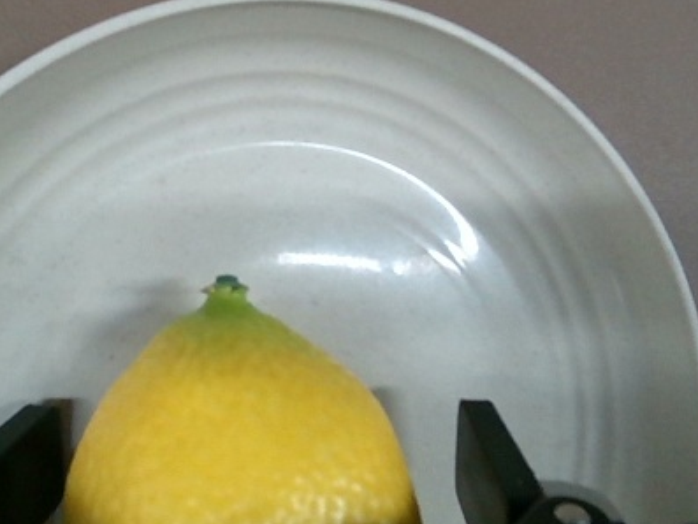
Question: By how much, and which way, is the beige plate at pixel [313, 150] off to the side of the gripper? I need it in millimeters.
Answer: right by 13 mm

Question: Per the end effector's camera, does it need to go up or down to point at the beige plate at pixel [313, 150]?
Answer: up

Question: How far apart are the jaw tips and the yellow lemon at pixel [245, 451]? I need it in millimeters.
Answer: 65 mm

